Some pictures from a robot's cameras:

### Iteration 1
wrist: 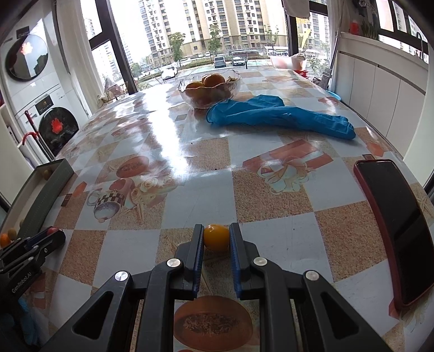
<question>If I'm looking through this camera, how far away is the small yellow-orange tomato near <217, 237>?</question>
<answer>4.3 in</answer>

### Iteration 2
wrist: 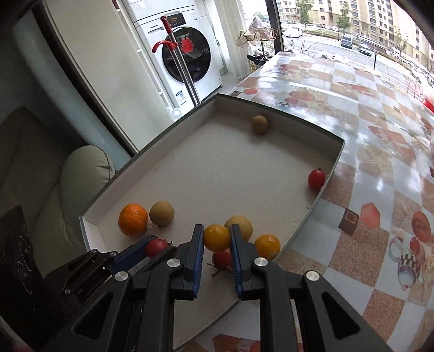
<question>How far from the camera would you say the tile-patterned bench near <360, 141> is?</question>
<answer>7.2 in</answer>
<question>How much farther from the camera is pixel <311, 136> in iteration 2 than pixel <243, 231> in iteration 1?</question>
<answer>2.2 in</answer>
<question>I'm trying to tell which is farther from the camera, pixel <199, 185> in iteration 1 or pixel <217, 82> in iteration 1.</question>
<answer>pixel <217, 82> in iteration 1</answer>

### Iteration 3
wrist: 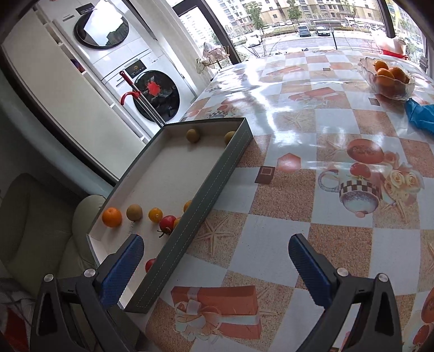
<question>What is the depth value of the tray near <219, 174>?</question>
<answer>8.0 in</answer>
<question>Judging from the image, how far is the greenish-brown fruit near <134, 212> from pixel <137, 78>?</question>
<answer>51.0 in</answer>
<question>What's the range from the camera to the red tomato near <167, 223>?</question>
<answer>7.6 in</answer>

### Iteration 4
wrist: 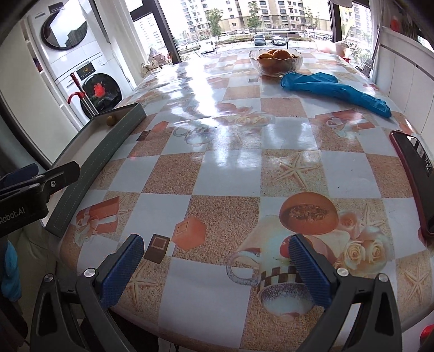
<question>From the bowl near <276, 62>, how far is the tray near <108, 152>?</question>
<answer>14.1 in</answer>
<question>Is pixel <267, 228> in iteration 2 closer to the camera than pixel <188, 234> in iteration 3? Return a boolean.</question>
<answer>true</answer>
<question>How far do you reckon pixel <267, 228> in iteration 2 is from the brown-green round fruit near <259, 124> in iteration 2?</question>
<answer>5.3 in</answer>
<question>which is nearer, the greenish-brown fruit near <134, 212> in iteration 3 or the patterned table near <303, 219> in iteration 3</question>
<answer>the patterned table</answer>
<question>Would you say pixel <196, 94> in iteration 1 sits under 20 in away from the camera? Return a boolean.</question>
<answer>true</answer>
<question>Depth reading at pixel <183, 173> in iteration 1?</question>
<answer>7.3 in</answer>
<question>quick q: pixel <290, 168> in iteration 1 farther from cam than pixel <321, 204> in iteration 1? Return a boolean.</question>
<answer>true</answer>
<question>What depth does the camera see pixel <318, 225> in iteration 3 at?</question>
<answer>5.3 in</answer>
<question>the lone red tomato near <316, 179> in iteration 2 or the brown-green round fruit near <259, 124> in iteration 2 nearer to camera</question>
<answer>the lone red tomato</answer>
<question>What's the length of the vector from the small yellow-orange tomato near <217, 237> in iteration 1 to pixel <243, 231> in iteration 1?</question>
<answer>1.1 in</answer>
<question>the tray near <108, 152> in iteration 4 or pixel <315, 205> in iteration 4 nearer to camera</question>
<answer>pixel <315, 205> in iteration 4</answer>
